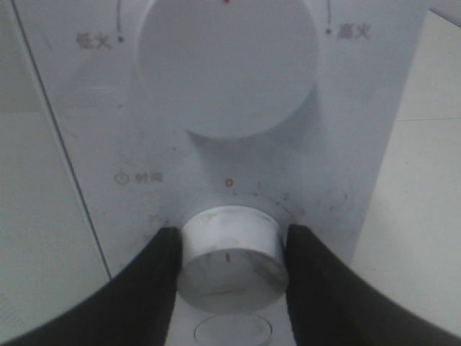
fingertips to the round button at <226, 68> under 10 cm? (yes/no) Yes.
